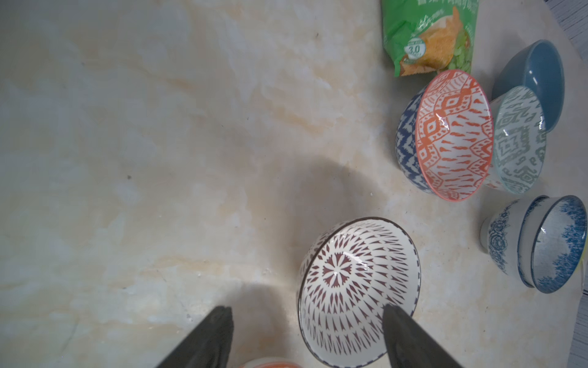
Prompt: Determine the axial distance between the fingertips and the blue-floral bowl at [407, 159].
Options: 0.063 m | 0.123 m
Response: 0.123 m

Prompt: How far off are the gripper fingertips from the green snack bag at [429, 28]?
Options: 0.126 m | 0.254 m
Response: 0.254 m

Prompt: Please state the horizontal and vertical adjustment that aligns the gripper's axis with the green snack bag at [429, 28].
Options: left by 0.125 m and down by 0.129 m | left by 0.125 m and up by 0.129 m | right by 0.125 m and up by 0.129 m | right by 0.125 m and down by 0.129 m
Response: right by 0.125 m and up by 0.129 m

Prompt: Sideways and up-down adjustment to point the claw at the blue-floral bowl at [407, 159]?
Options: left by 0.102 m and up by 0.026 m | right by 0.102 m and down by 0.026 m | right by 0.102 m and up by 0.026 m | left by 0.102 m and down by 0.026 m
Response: right by 0.102 m and up by 0.026 m

